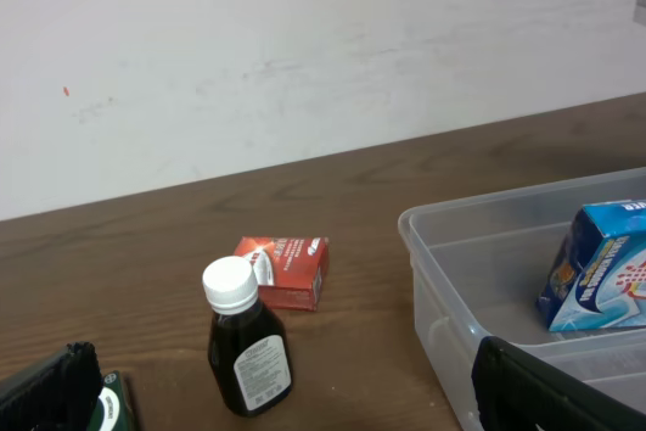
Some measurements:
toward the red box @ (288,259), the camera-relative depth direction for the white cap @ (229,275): farther
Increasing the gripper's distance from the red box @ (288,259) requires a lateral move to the left.
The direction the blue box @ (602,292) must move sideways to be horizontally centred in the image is left.
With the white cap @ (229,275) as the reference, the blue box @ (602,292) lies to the right in the picture.
